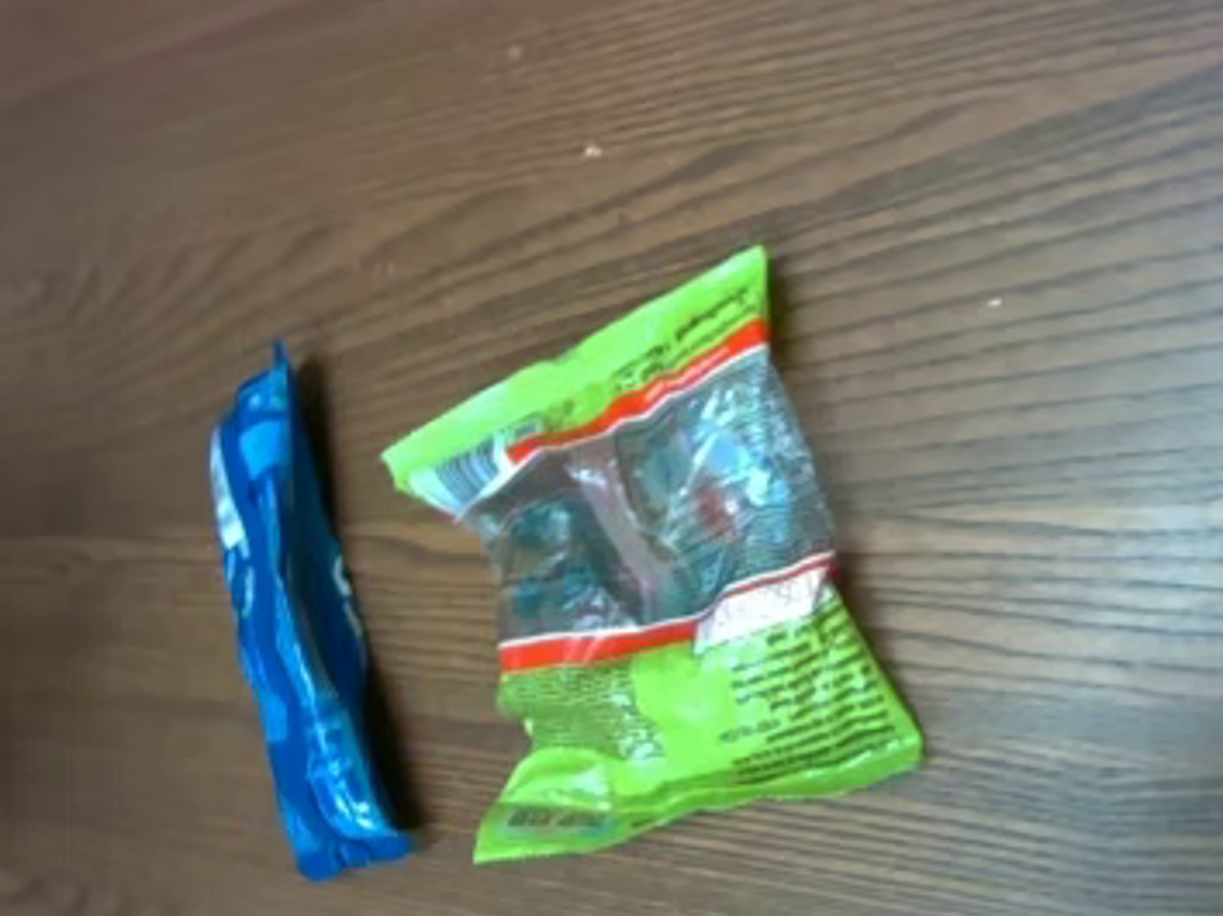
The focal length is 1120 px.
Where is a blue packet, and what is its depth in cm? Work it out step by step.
Pixel: (305, 658)
Edge pixels: (238, 397), (358, 866)
Size in the image = √((358 - 238)² + (866 - 397)²) = 484 px
True size ≈ 18.3 cm
Depth = focal length · true size / size in the image = 1120 · 18.3 / 484 = 42.3 cm
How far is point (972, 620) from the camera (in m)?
0.328
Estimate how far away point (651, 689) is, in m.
0.332
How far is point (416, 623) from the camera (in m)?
0.422
